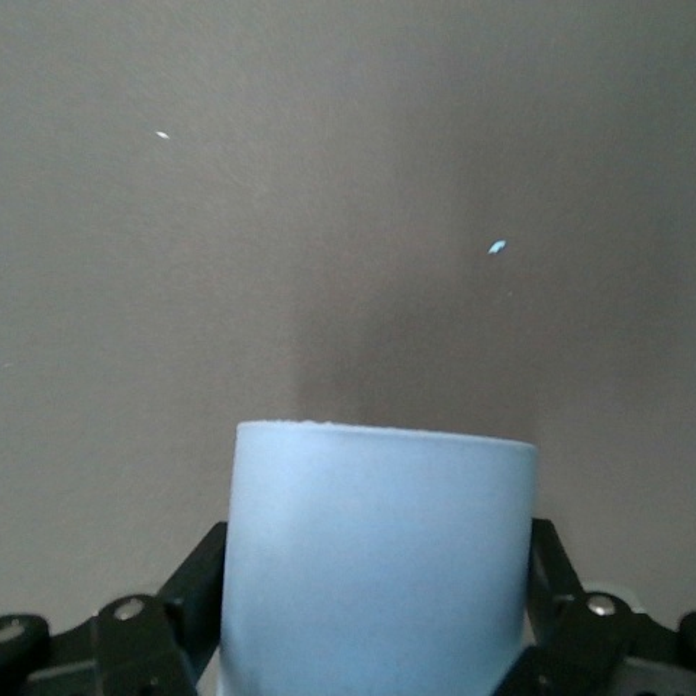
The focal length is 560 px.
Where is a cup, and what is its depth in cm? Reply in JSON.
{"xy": [380, 540], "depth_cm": 10.3}
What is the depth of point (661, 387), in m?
0.241
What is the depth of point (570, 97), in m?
0.249
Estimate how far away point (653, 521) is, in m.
0.237
